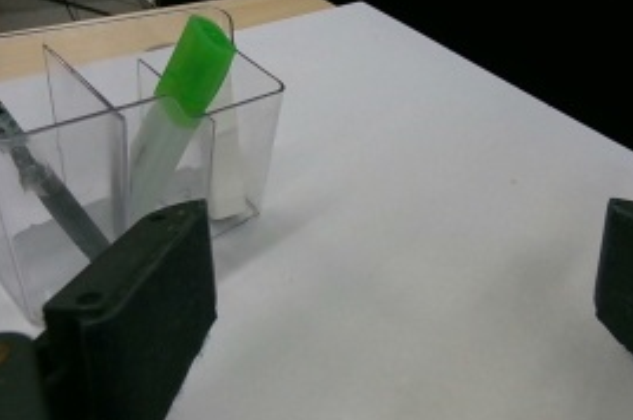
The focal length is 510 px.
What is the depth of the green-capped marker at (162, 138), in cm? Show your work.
Actual size ≈ 8.1 cm
Endpoints: (130, 203), (218, 26)
Size in pixels = √((218 − 130)² + (203 − 26)²) = 198 px
Depth = focal length × actual size / size in pixels = 510 × 8.1 / 198 = 20.9 cm
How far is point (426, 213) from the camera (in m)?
0.341
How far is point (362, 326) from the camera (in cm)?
26.1
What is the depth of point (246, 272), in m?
0.268
